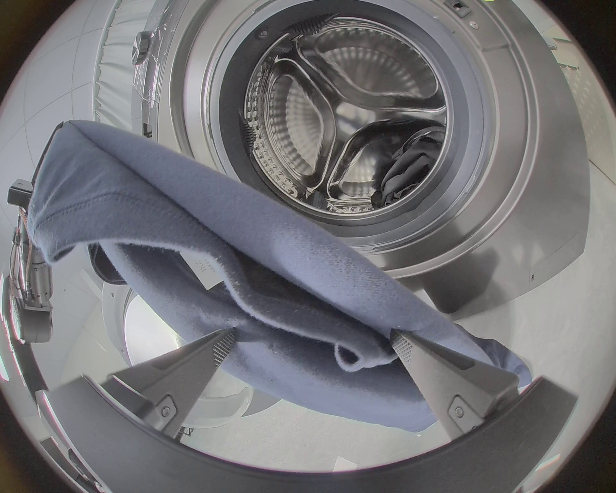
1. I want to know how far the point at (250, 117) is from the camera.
about 22.5cm
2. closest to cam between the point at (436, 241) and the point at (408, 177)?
the point at (436, 241)
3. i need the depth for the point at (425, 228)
about 19.2cm
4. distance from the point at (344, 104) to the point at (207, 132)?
about 31.7cm
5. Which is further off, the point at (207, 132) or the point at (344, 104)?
the point at (344, 104)
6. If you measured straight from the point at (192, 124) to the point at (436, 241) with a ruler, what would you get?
about 39.4cm
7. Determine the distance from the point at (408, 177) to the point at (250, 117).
about 29.0cm
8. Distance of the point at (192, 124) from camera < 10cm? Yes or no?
no
